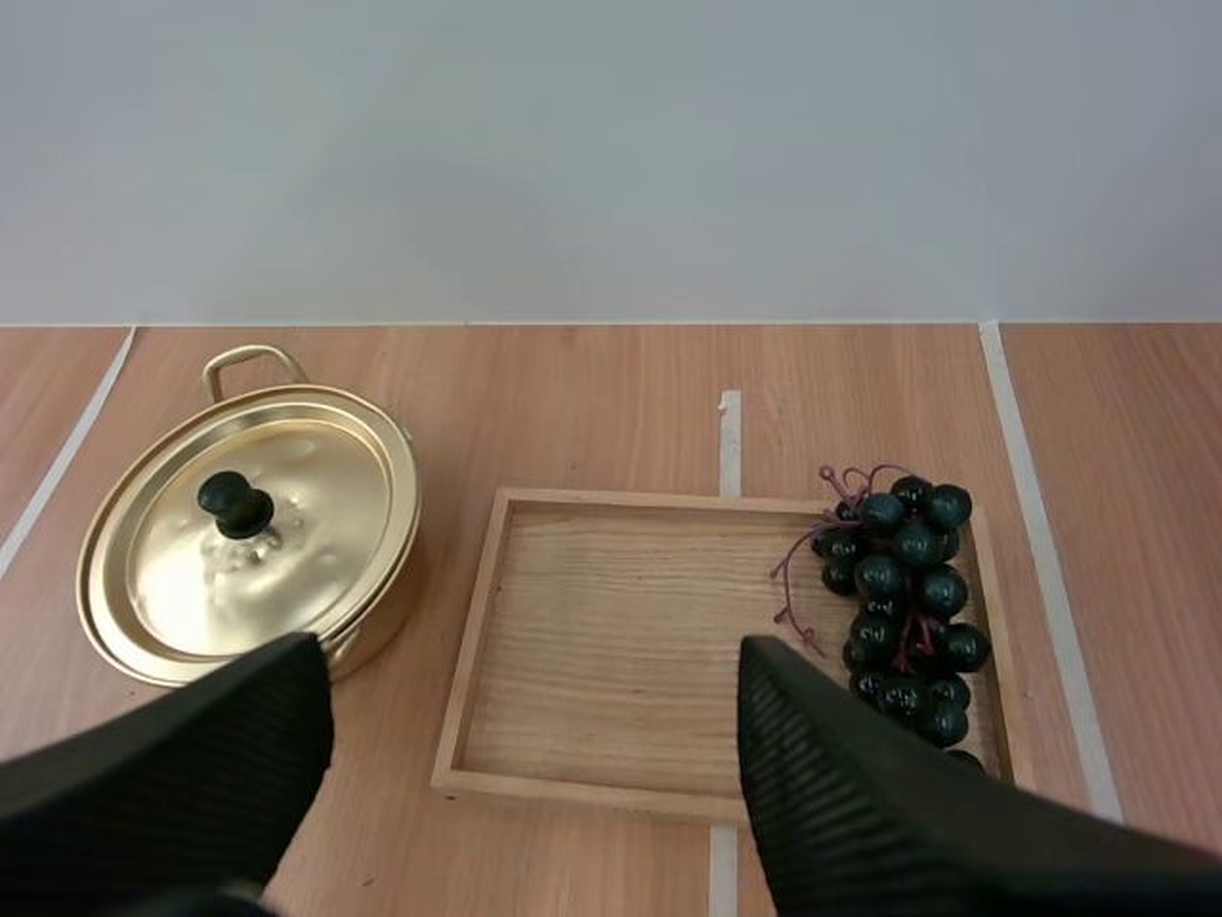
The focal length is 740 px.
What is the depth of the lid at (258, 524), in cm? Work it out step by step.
Physical size ≈ 16.6 cm
Edge pixels: (144, 676), (356, 396)
Size in the image = √((356 − 144)² + (676 − 396)²) = 351 px
Depth = focal length × physical size / size in the image = 740 × 16.6 / 351 = 35.0 cm
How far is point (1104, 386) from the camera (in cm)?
43.8
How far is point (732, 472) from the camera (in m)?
0.43
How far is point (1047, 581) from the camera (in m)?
0.38
